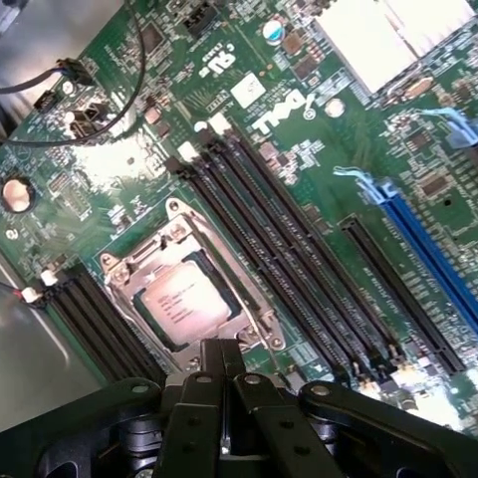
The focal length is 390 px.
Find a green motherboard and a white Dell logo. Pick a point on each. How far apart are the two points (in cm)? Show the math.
Green motherboard: at (262, 70), depth ≈ 18.6 cm
White Dell logo: at (295, 100), depth ≈ 18.5 cm
Offset in the image plane ≈ 2.1 cm
Depth offset = 18.6 - 18.5 = 0.1 cm
Total distance = √(offset in the image plane² + depth offset²) = √(2.1² + 0.1²) = 2.1 cm
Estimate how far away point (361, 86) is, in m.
0.174
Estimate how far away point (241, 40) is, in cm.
18.5
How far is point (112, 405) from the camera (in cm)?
9.5
